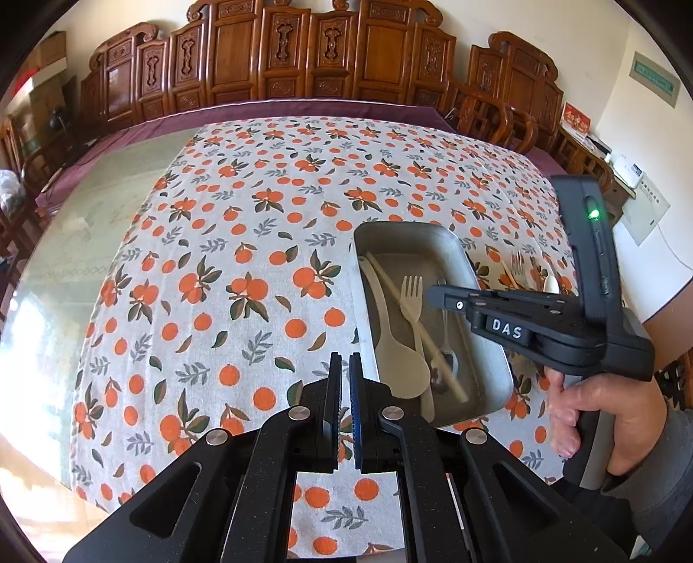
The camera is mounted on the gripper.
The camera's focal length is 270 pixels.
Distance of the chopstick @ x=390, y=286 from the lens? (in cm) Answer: 29.5 centimeters
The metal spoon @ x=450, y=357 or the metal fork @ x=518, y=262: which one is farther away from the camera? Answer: The metal fork
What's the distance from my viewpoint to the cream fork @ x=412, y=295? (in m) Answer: 0.278 meters
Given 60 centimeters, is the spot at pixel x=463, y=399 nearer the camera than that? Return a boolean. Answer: True
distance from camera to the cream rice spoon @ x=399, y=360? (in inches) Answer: 9.3 inches
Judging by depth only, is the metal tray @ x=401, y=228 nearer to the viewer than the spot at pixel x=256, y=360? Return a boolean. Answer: False
